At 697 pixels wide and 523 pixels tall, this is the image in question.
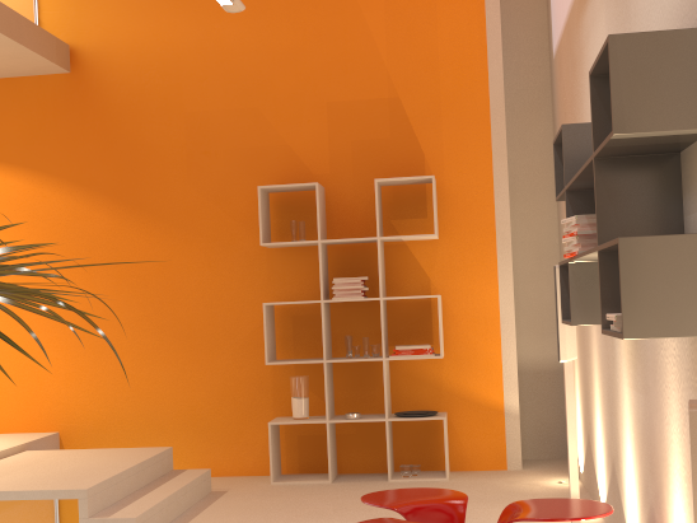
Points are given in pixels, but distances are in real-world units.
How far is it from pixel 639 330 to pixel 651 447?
142 centimetres

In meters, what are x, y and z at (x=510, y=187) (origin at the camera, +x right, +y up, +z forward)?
(1.18, 0.54, 8.28)

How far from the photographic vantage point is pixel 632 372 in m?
4.61

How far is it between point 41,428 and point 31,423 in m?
0.08

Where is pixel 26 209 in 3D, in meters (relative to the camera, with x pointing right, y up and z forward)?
(-2.35, 0.38, 8.15)

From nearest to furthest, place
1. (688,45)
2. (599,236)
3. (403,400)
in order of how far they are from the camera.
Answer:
(688,45)
(599,236)
(403,400)

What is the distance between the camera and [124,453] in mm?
7068

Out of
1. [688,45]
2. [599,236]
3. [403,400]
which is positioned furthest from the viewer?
[403,400]

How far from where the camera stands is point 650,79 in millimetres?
2944

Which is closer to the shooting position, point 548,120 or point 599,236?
point 599,236

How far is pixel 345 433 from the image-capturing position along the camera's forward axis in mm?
7847

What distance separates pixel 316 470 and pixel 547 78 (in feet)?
10.7

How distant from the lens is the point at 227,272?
798 cm

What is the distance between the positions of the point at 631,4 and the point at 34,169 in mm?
5155

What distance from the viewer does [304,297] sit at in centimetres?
791

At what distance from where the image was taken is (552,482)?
7123 millimetres

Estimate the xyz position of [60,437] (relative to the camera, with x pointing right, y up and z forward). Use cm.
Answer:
(-209, -127, 807)

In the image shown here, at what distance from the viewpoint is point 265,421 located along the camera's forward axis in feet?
26.0

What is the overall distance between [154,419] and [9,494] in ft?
7.57

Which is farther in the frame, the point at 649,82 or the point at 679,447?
the point at 679,447

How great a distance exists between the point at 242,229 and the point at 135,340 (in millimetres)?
1109

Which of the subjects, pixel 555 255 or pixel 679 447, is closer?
pixel 679 447

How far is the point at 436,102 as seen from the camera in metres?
7.86
